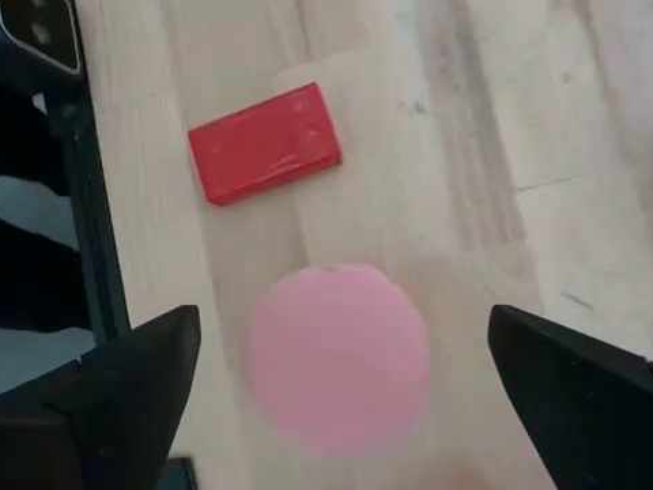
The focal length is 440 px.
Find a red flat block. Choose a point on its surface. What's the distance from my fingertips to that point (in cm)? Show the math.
Where the fingertips would meet: at (344, 323), depth ≈ 10.9 cm
Red flat block: at (265, 143), depth ≈ 18.9 cm
Ahead = object depth - fingertip depth = 18.9 - 10.9 = 8.0 cm
Right of the fingertips ≈ -2.6 cm
Down from the fingertips ≈ -6.3 cm
Straight-line distance = √(ahead² + right² + down²) = √(8.0² + (-2.6)² + (-6.3)²) = 10.5 cm
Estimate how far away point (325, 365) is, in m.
0.100
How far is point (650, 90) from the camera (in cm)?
18.1
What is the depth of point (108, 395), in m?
0.067
